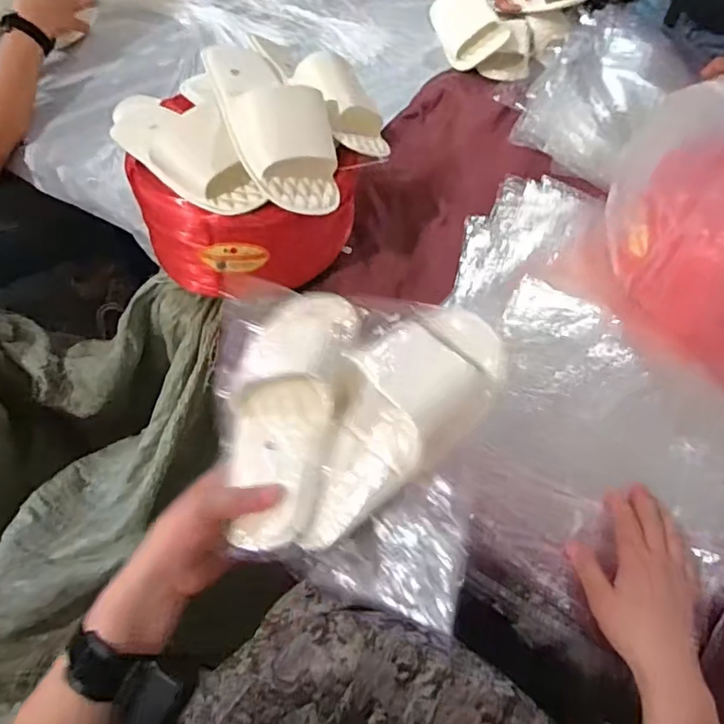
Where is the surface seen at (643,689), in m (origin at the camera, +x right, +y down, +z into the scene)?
(0.215, 0.251, 0.429)

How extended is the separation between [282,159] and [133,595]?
421 mm

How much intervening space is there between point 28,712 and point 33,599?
0.236 meters

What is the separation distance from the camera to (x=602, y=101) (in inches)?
33.29

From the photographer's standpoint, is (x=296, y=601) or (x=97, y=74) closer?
(x=296, y=601)

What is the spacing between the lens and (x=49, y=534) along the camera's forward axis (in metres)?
0.640

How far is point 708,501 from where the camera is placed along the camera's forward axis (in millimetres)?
537

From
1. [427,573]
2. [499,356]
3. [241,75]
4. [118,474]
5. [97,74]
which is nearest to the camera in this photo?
[427,573]

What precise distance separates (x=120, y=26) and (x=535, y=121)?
75.2cm

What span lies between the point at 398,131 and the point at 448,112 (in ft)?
0.323

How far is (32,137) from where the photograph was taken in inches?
35.74

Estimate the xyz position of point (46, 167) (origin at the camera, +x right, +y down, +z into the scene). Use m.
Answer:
(-0.481, -0.297, 0.855)

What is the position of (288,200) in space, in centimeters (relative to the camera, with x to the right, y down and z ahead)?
(-7.5, -16.5, 57.1)

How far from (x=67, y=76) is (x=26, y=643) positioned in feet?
2.929

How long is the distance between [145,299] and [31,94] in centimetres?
43.0

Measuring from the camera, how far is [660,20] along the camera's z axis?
1251 mm

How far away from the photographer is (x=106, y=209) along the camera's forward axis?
83.0 centimetres

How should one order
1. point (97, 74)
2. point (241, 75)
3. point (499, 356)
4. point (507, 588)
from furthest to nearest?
1. point (97, 74)
2. point (241, 75)
3. point (507, 588)
4. point (499, 356)

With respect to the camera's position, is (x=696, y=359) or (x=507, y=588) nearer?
(x=507, y=588)

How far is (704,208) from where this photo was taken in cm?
59.3

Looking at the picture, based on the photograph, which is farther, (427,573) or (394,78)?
(394,78)

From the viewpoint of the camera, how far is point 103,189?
821mm

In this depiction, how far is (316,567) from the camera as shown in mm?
438
